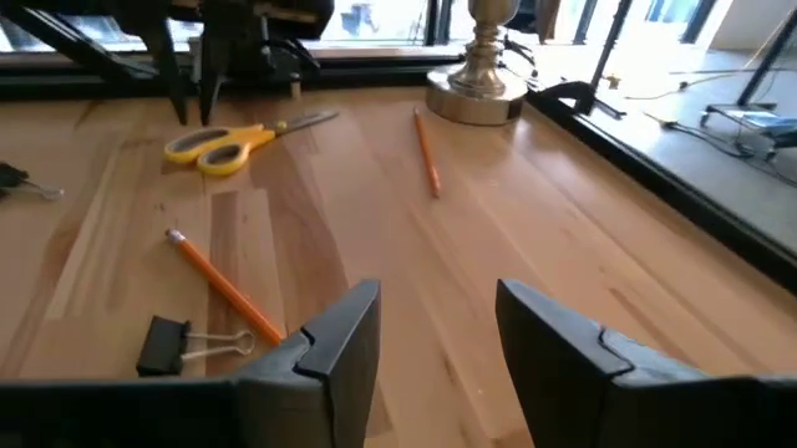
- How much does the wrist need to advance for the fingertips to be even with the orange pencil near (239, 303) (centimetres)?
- 11.6 centimeters
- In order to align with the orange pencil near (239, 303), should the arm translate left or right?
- left
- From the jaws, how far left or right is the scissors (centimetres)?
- 18.9 centimeters left
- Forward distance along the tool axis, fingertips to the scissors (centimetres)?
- 28.3 centimeters
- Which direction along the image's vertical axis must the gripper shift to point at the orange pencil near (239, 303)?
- down
